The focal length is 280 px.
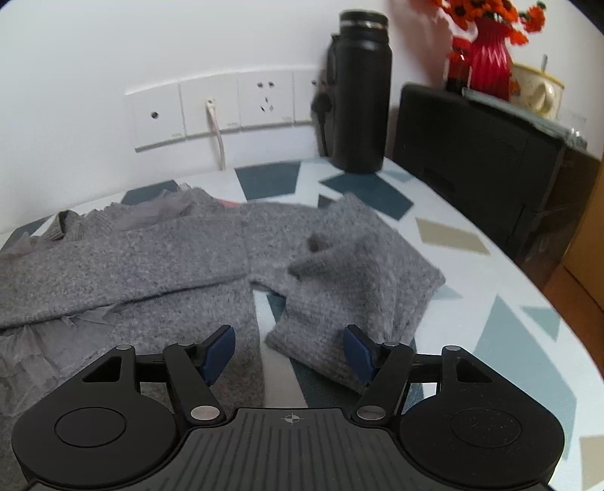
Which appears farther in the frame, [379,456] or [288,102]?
[288,102]

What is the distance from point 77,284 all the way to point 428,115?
491 mm

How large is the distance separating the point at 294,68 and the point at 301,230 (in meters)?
0.279

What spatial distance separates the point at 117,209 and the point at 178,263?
16.6 cm

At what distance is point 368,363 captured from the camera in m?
0.093

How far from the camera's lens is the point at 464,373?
7.4cm

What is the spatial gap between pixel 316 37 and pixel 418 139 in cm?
22.9

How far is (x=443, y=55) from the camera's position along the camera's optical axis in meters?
0.377

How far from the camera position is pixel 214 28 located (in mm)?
290

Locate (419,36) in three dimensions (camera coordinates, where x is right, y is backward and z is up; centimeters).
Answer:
(24.2, -35.0, 41.7)

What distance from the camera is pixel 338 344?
0.157 metres

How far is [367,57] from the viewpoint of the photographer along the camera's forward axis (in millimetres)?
285

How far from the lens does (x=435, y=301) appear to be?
209mm

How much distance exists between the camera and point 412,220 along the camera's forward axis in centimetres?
30.0

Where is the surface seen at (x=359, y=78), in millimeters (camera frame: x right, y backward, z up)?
(94, -308, 245)

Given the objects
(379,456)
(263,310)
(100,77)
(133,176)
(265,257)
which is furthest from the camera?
(133,176)

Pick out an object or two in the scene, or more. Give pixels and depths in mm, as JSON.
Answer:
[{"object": "grey sweater", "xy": [151, 264], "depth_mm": 230}]

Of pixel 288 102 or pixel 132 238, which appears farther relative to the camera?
pixel 288 102
